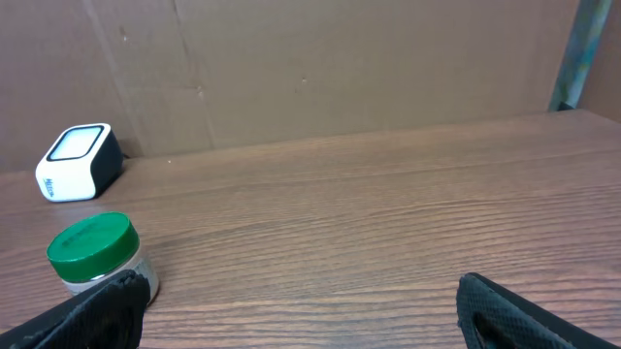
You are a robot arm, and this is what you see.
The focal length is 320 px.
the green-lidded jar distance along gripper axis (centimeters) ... 13.5
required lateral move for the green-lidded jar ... left
